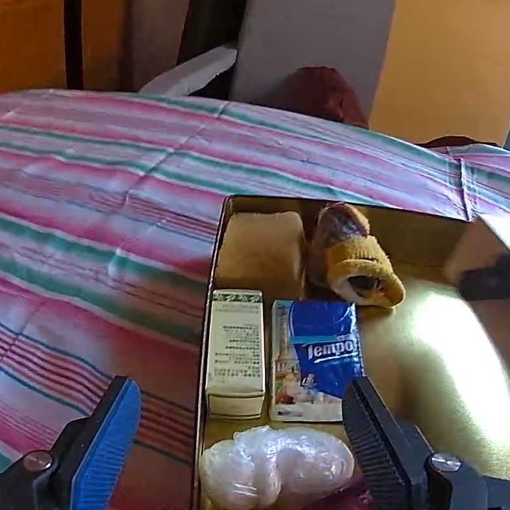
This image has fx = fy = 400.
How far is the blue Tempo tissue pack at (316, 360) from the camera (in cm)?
22.4
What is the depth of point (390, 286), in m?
0.259
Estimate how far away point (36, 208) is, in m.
0.339
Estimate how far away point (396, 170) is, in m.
0.454
